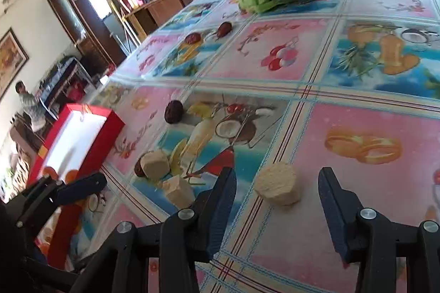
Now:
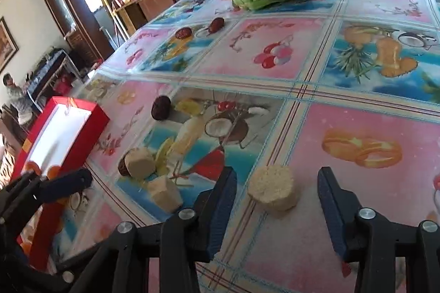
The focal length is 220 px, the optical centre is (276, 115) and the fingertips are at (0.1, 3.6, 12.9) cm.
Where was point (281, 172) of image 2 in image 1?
[285, 170]
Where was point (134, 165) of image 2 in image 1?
[149, 167]
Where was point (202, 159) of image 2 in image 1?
[213, 159]
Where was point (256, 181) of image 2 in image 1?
[261, 178]
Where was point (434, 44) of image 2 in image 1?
[437, 40]
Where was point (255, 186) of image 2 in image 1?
[260, 183]
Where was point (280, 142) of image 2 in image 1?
[285, 142]
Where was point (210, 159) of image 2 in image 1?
[221, 159]
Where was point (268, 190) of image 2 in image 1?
[273, 186]
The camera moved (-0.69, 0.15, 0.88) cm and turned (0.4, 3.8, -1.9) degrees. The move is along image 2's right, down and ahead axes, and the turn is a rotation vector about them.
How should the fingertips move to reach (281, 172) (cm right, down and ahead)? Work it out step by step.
In image 1: (285, 170)
Lens distortion: small
Corrected for the turn = (285, 170) rotated by (-0.4, -3.8, 1.9) degrees = (269, 172)
Disparity in x = 269 - 281 = -12 px
Pixels from centre = 269 - 276 = -7 px
Depth = (focal length * move right - pixels from centre * move ahead) / disparity = (220 * (-0.69) - (-7) * 0.88) / (-12) = (-151.8 - (-6.16)) / (-12) = -145.64 / (-12) = 12.1 cm
Right of the camera = (x - centre x) * depth / focal length = (281 - 276) * 12.1 / 220 = 0.3 cm
Down from the camera = (y - centre y) * depth / focal length = (172 - 115) * 12.1 / 220 = 3.1 cm
From the fingertips = (right, down, depth) - fingertips = (0.3, 3.1, 12.1) - (0.1, 3.6, 12.9) = (0.2, -0.5, -0.8) cm
Would closing now pinch that exact spot? yes
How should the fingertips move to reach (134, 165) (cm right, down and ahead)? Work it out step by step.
In image 1: (149, 167)
Lens distortion: too large to triangulate
Depth: about 14.3 cm
Right of the camera: about -11.2 cm
Down from the camera: about 3.9 cm
From the fingertips = (right, down, depth) - fingertips = (-11.2, 3.9, 14.3) - (0.1, 3.6, 12.9) = (-11.3, 0.3, 1.4) cm
Would closing now pinch that exact spot? no
